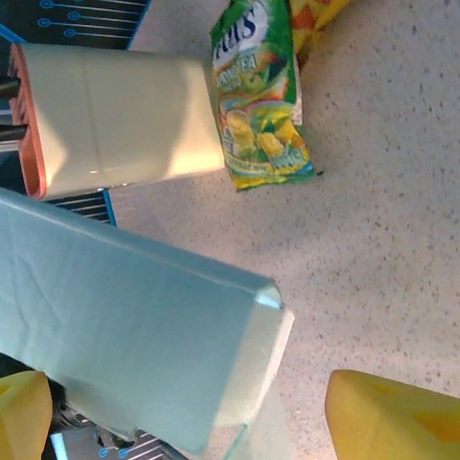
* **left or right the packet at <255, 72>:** Right
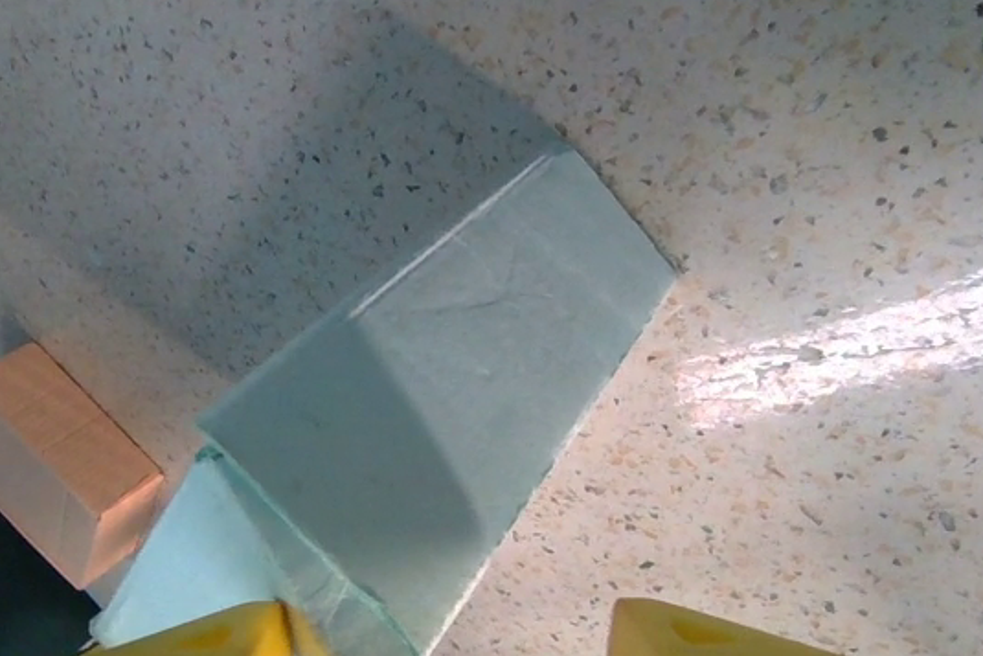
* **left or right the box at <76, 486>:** Left
